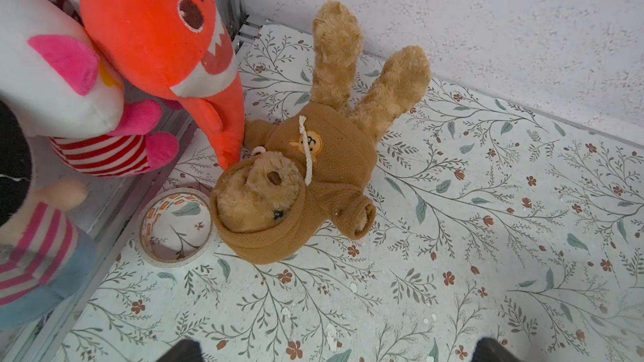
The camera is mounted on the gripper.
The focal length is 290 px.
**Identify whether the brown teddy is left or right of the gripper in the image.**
left

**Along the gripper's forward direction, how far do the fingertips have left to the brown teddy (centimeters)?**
approximately 19.0 centimetres

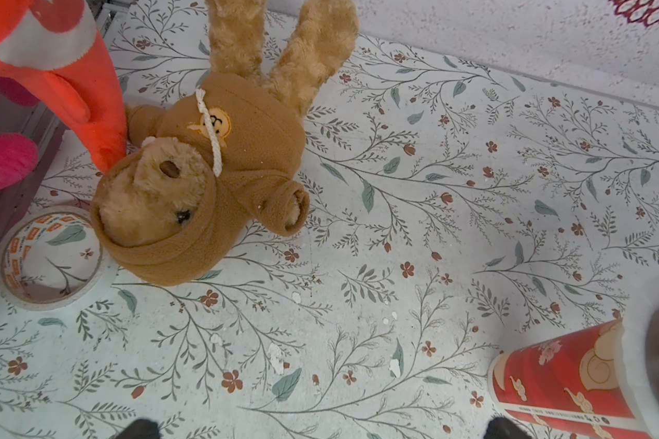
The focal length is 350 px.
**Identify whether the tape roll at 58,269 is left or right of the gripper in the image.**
left

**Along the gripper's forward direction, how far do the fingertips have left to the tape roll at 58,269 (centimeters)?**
approximately 21.4 centimetres

